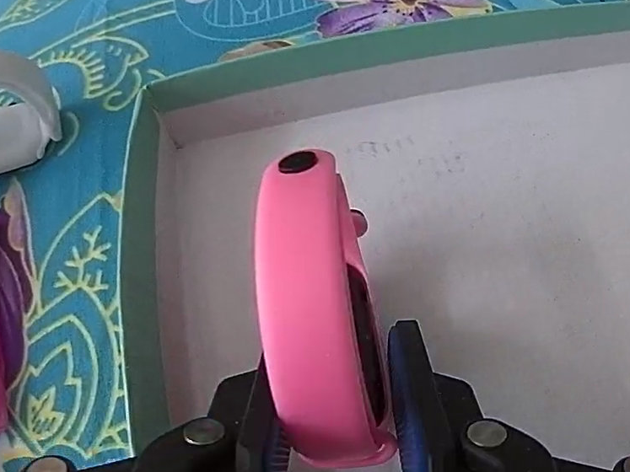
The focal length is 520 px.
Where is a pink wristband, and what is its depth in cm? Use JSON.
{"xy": [316, 313], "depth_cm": 8.5}
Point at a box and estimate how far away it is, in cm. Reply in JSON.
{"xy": [578, 191], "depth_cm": 15.4}
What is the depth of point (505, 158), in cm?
16.2
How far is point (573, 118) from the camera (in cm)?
17.0
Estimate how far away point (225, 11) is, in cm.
21.1
